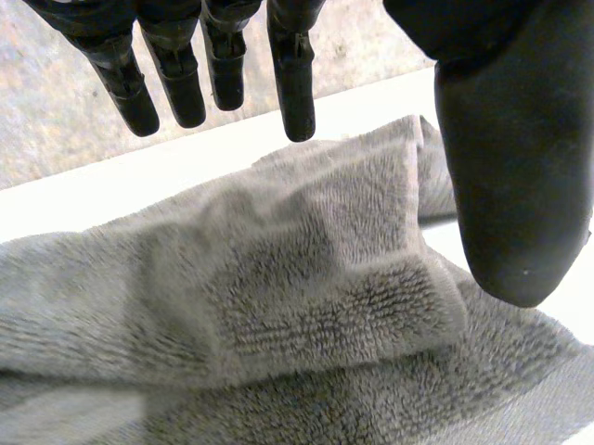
pixel (x=81, y=69) z distance from camera - 52.3 cm.
estimated 3D distance, pixel (x=62, y=45) to pixel (x=59, y=218) - 26.3 cm.
farthest of pixel (x=62, y=45) and pixel (x=59, y=218) - Pixel (x=62, y=45).
